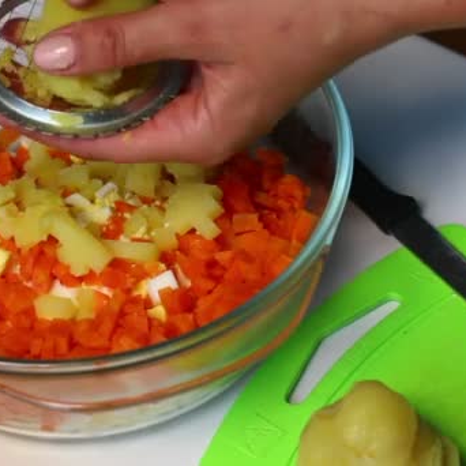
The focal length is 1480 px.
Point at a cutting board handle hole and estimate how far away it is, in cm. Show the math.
Position in the image: (337, 349)
Edges: (288, 398), (397, 301)
Size in pixels = √((397 − 288)² + (398 − 301)²) = 146 px
True size ≈ 6.9 cm
Depth = focal length × true size ÷ size in pixels = 1480 × 6.9 ÷ 146 = 69.9 cm
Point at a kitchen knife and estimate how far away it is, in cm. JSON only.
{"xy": [418, 237], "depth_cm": 73.1}
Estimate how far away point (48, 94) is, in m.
0.654
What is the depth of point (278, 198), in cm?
72.1
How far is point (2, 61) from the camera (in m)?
0.663
